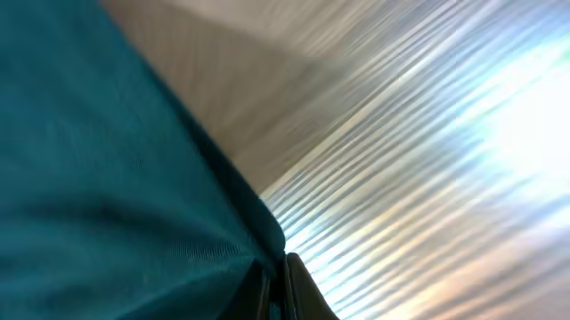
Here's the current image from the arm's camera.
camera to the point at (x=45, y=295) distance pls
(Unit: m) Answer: about 0.189 metres
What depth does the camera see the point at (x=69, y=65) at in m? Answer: about 0.154 metres
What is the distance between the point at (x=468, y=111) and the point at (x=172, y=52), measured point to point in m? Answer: about 0.148 metres
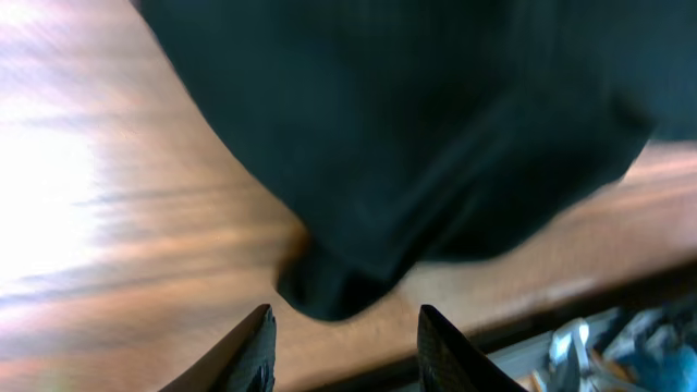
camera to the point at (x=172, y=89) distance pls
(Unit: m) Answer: about 0.094 metres
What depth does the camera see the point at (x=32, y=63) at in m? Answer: about 0.080 metres
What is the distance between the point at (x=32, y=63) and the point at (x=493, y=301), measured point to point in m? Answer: about 0.247 metres
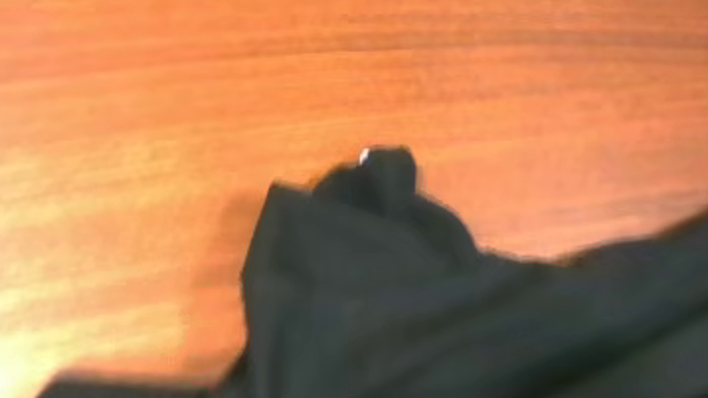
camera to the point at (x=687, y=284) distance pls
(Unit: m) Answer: about 0.414 metres
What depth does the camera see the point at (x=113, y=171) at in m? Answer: about 0.353 metres
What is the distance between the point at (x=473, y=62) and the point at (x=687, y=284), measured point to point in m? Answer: about 0.202 metres
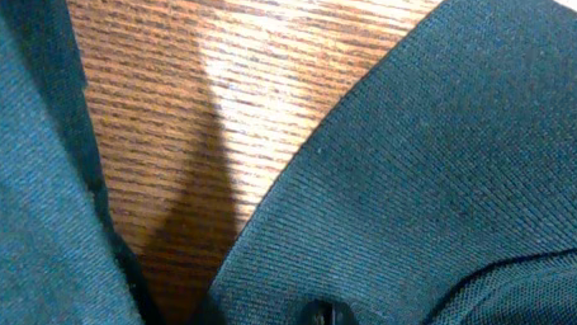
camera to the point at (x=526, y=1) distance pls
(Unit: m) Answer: about 0.088 metres
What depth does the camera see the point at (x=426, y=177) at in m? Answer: about 0.088 metres
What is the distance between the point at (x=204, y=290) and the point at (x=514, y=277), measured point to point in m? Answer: about 0.072 metres
